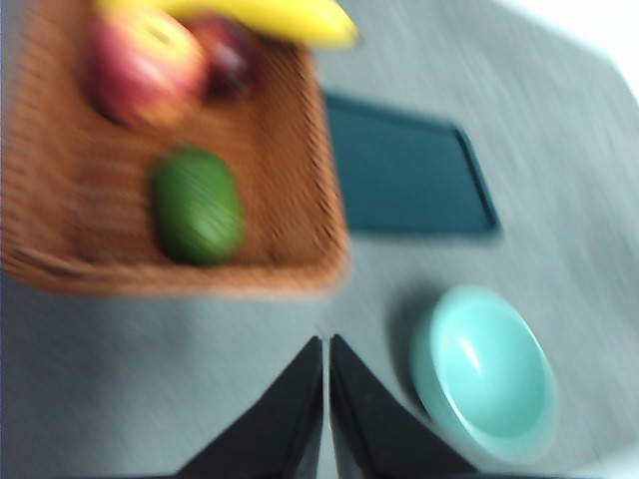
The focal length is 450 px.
From where the fingers are now, what move reaches the bowl at (480, 368)? Give all three directions.
right 135 mm, then down 177 mm, then forward 232 mm
What forward distance along the approach axis separates the fingertips from the basket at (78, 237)?
156 mm
Vertically, in the gripper's view, how far is the red apple at (230, 45) from the jaws' center line?
up 88 mm
Looking at this photo, what's the depth of the red apple at (230, 45)?
333 mm
to reach the basket do the jaws go right? Return a boolean.
false
Current distance from fingertips to the avocado?
167 mm
For the red apple at (230, 45), what's the left/right correction for the gripper?
left 72 mm
